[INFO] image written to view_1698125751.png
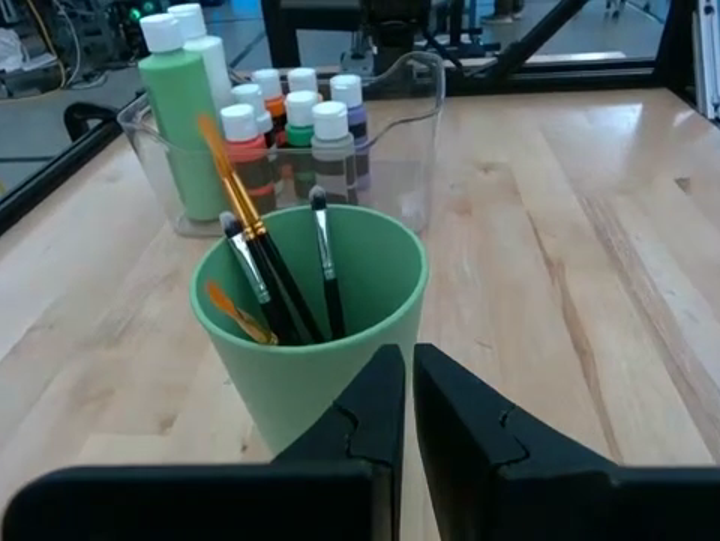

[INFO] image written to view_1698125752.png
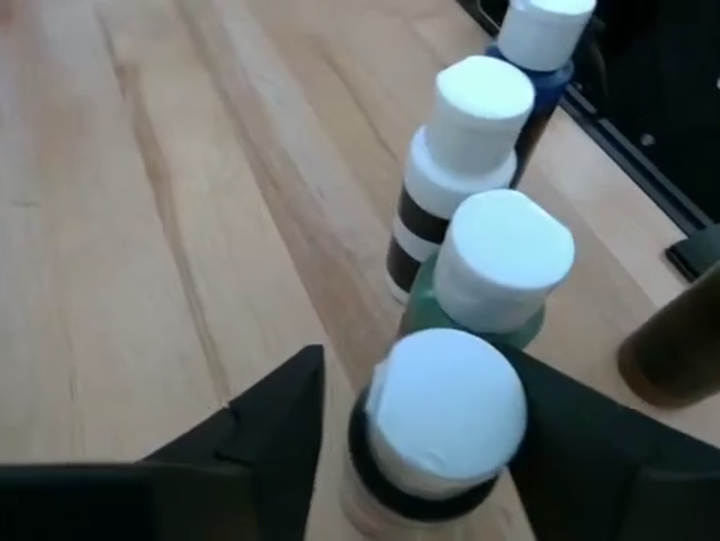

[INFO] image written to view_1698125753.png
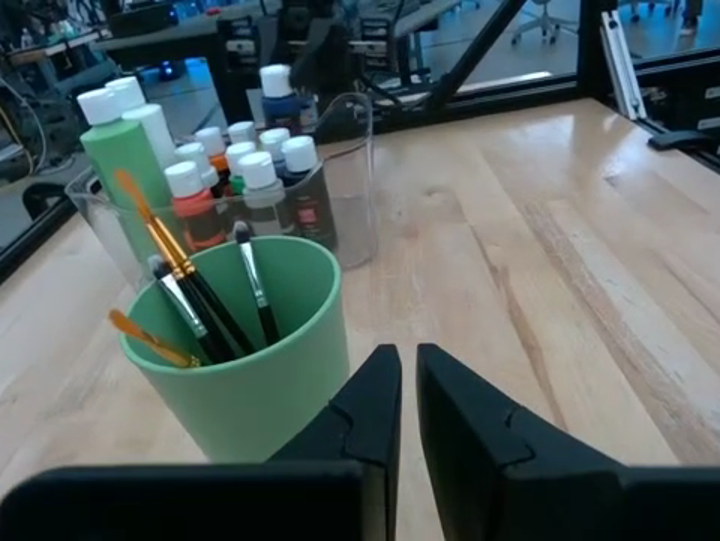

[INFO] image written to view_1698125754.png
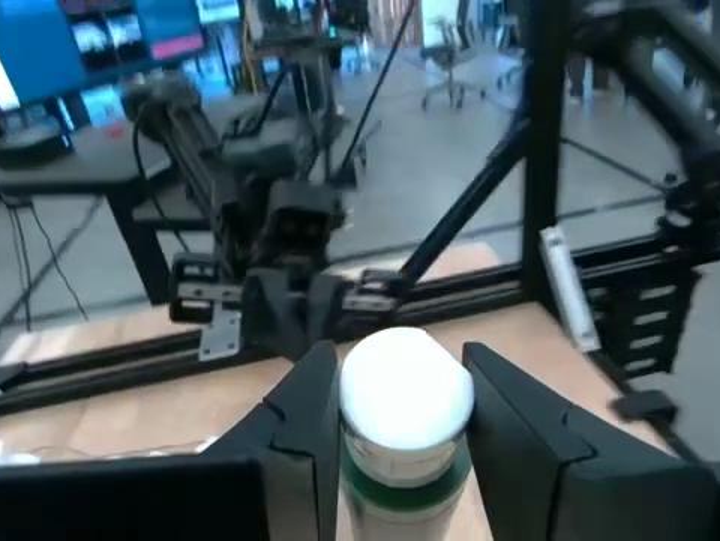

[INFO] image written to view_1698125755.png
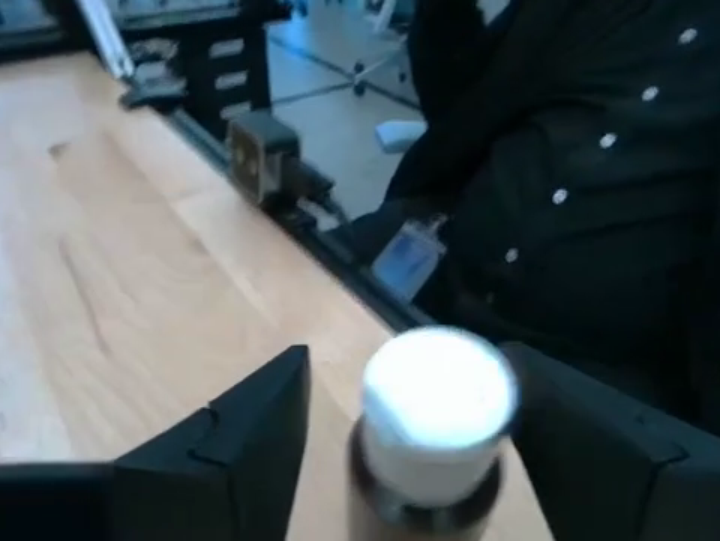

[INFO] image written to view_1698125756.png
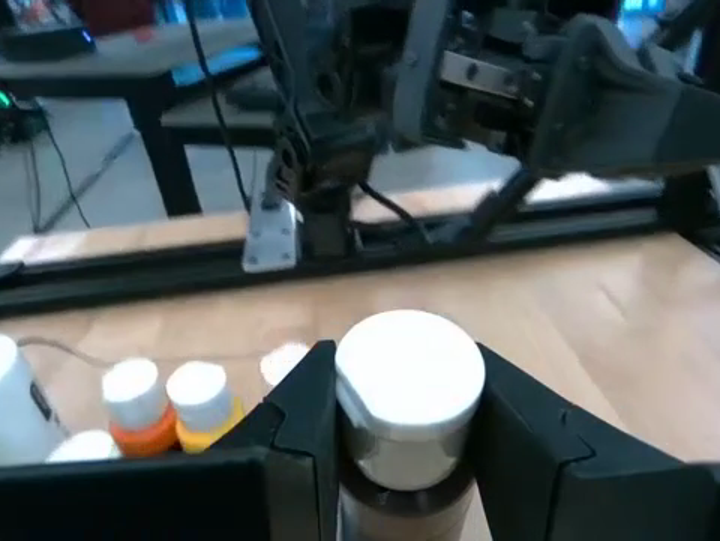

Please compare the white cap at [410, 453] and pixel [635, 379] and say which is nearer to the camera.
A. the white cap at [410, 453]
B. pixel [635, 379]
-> A
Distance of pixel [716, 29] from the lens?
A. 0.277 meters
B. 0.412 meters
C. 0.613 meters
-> B
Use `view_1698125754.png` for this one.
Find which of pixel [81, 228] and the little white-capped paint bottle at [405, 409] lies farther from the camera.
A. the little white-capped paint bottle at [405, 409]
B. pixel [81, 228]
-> B
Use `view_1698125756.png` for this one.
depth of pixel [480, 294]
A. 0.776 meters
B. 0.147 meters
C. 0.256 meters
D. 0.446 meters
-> D
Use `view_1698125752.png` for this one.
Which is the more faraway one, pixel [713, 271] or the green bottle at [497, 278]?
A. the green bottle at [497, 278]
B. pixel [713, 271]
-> B
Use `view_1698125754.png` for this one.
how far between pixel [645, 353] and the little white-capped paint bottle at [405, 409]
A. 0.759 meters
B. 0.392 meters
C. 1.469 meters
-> A
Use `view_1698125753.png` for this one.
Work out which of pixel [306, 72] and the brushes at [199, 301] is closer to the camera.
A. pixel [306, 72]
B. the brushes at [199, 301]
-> B
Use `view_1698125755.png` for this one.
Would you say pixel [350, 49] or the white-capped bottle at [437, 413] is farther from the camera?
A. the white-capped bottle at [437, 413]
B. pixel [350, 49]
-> B
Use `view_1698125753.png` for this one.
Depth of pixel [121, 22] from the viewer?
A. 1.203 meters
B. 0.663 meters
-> A
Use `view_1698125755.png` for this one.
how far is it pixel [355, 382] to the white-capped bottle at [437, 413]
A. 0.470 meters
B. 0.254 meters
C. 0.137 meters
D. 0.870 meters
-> C
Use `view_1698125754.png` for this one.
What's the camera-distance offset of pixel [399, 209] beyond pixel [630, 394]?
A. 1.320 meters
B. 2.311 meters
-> B
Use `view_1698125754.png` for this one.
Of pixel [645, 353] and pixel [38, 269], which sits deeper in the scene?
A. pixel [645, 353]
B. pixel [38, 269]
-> B
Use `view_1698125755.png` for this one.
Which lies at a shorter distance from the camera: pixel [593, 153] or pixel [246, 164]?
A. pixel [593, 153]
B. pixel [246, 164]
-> B
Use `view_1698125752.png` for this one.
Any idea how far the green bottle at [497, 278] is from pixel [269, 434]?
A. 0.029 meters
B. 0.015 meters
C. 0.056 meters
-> C
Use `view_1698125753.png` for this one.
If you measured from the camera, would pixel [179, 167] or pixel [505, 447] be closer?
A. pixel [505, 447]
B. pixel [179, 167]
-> A
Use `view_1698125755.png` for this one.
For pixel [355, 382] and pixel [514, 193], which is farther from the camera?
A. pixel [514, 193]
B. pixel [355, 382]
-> A
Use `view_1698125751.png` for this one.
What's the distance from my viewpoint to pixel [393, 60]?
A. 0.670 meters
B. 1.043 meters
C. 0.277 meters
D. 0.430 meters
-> A
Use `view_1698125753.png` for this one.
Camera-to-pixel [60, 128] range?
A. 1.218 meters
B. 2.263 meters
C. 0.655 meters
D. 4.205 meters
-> D
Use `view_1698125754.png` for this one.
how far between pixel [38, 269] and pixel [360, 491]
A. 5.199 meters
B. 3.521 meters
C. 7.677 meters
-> B
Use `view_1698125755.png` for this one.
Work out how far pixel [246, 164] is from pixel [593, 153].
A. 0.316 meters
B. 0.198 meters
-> A
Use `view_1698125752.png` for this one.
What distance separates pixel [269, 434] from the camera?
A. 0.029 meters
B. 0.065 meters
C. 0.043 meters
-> B
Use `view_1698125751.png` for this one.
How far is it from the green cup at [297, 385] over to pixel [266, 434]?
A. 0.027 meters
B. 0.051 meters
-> B
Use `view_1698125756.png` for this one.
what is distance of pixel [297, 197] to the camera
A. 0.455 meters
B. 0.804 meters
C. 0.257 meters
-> A
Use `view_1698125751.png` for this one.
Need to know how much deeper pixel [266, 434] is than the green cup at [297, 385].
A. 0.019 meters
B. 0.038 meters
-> B
